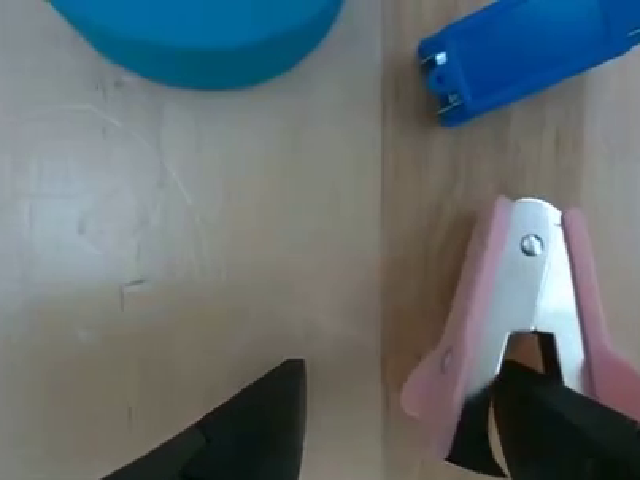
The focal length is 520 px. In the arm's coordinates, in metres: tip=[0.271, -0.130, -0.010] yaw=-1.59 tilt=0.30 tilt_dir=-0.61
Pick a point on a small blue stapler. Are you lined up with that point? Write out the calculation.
Small blue stapler: pixel (528, 42)
Going straight down, the gripper lands at: (403, 381)
Gap right in the picture ≈ 0.017 m
Gap up in the picture ≈ 0.064 m
Picture right, in the arm's axes = (cos(yaw), sin(yaw)) = (cos(-1.59), sin(-1.59)) = (-0.019, -1.000)
Picture up, in the arm's axes = (-sin(yaw), cos(yaw)) = (1.000, -0.019)
Move = gap right × picture right + gap up × picture up = 0.017 × (-0.019, -1.000) + 0.064 × (1.000, -0.019) = (0.064, -0.018) m
New position = tip + move = (0.271, -0.130) + (0.064, -0.018) = (0.335, -0.148) m
Distance to move = √(0.064² + (-0.018)²) = 0.066 m
Lined up (within 0.02 m)? 0.066 ≥ 0.02, so no
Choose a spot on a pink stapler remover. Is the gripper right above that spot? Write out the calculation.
Pink stapler remover: pixel (528, 293)
Going straight down, the gripper lands at: (403, 381)
Gap right in the picture ≈ 0.021 m
Gap up in the picture ≈ 0.019 m
Picture right, in the arm's axes = (cos(yaw), sin(yaw)) = (cos(-1.59), sin(-1.59)) = (-0.019, -1.000)
Picture up, in the arm's axes = (-sin(yaw), cos(yaw)) = (1.000, -0.019)
Move = gap right × picture right + gap up × picture up = 0.021 × (-0.019, -1.000) + 0.019 × (1.000, -0.019) = (0.019, -0.021) m
New position = tip + move = (0.271, -0.130) + (0.019, -0.021) = (0.290, -0.151) m
Distance to move = √(0.019² + (-0.021)²) = 0.028 m
Lined up (within 0.02 m)? 0.028 ≥ 0.02, so no
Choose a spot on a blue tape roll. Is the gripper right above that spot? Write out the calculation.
Blue tape roll: pixel (205, 45)
Going straight down, the gripper lands at: (403, 381)
Gap right in the picture ≈ -0.036 m
Gap up in the picture ≈ 0.058 m
Picture right, in the arm's axes = (cos(yaw), sin(yaw)) = (cos(-1.59), sin(-1.59)) = (-0.019, -1.000)
Picture up, in the arm's axes = (-sin(yaw), cos(yaw)) = (1.000, -0.019)
Move = gap right × picture right + gap up × picture up = -0.036 × (-0.019, -1.000) + 0.058 × (1.000, -0.019) = (0.059, 0.035) m
New position = tip + move = (0.271, -0.130) + (0.059, 0.035) = (0.330, -0.095) m
Distance to move = √(0.059² + 0.035²) = 0.069 m
Lined up (within 0.02 m)? 0.069 ≥ 0.02, so no
